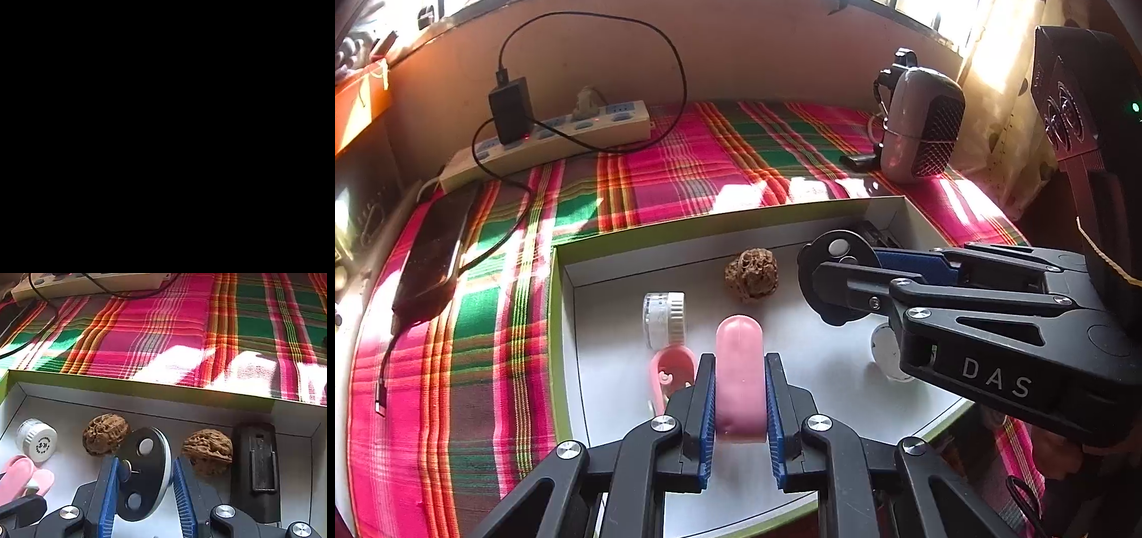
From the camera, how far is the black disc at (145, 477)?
111 millimetres from the camera.
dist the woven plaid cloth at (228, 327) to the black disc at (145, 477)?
Somewhere around 182 millimetres.
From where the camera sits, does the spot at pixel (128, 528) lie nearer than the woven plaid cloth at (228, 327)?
Yes.
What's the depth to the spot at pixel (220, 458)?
The spot at pixel (220, 458) sits about 133 millimetres away.
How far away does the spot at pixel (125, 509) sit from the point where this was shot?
Roughly 112 millimetres from the viewpoint.
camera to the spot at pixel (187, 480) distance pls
Around 98 millimetres.
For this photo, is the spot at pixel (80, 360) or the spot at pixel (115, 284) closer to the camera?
The spot at pixel (80, 360) is closest.
